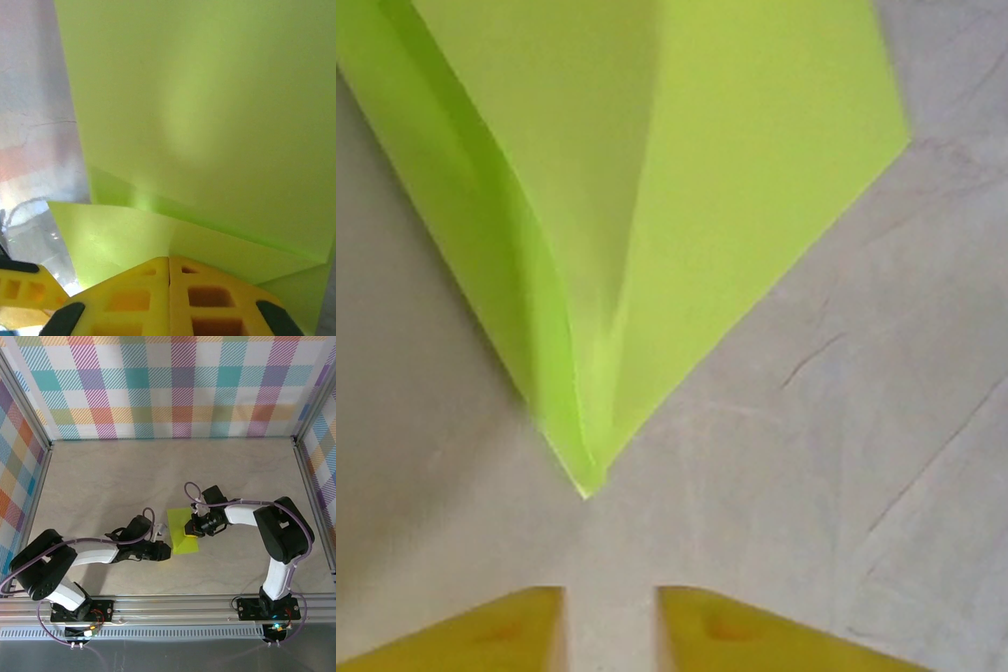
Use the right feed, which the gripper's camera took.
Could you estimate how far the folded paper at column 659, row 119 is from the camera? Roughly is fine.
About 11 cm.
how far away is the spot at column 354, row 610 from the camera in this shot
Roughly is fine.
9 cm, roughly.
Guess how far the spot at column 491, row 292 is from the lens. Roughly is fine.
The depth is 10 cm.
Tell me how far it is between the folded paper at column 659, row 119 and the spot at column 570, row 234. Roughly is fine.
The distance is about 2 cm.
Guess how far the spot at column 534, row 529 is from the lens. Roughly is fine.
Depth: 10 cm.
Find the distance between the spot at column 570, row 234 and the camera. Roughly is fine.
That's 10 cm.
Please report the distance between the lens and the spot at column 373, row 292. Roughly is fine.
About 9 cm.
